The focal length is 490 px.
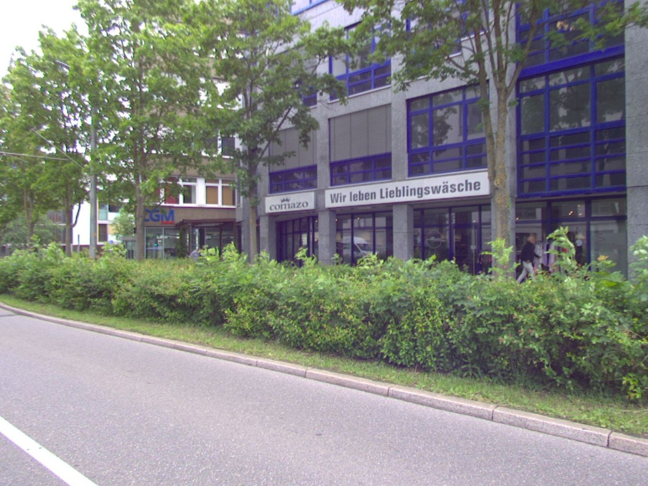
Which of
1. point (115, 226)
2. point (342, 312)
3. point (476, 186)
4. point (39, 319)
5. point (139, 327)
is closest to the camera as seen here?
point (342, 312)

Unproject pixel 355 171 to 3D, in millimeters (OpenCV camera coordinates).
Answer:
(1225, -2715, 18962)

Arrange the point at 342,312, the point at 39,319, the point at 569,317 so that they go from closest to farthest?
the point at 569,317 → the point at 342,312 → the point at 39,319

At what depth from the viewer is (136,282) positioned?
384 inches

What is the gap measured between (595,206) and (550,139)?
321cm

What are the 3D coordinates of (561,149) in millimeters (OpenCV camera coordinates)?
(7153, -2735, 14439)

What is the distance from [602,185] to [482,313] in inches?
428

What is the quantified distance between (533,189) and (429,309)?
36.3 ft

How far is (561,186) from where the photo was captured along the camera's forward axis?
14.4 m

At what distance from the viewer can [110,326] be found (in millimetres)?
10009

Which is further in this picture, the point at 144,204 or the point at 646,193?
the point at 144,204

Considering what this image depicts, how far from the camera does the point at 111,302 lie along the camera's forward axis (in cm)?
1056

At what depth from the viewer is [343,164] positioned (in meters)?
19.5

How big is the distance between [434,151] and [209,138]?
8486mm

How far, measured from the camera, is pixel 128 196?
22.6 m

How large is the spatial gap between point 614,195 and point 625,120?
279 cm

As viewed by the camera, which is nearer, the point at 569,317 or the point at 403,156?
the point at 569,317

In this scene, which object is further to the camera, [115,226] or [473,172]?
[115,226]

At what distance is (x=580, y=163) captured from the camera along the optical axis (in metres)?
14.0

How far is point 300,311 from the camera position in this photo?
6.90m

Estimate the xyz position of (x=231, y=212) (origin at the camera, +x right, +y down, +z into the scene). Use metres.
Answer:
(-6.24, -2.06, 33.31)

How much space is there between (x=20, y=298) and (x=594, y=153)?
17.9 m

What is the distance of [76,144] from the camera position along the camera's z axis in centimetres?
2637
